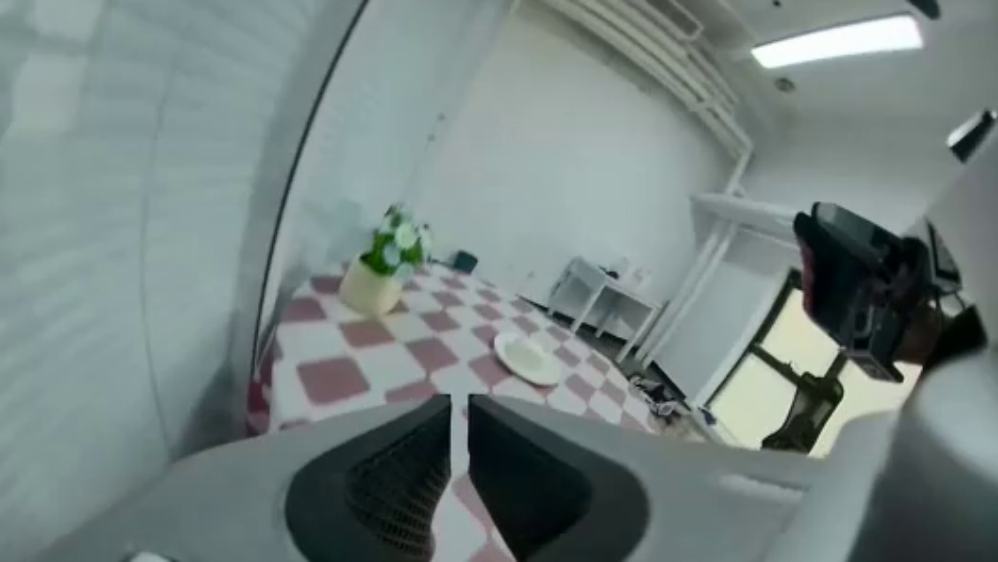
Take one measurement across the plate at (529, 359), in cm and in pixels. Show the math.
True span ≈ 16.1 cm
Edges: (496, 335), (558, 384)
Span in pixels = sqrt((558 - 496)^2 + (384 - 335)^2) = 79 px
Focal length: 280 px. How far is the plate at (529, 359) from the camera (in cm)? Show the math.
Distance = focal length * true span / span in pixels = 280 * 16.1 / 79 = 57.1 cm
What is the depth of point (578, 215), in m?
2.817
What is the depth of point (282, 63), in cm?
22.1
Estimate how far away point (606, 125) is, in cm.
252.3
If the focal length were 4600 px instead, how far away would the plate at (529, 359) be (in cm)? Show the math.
Distance = focal length * true span / span in pixels = 4600 * 16.1 / 79 = 937.5 cm
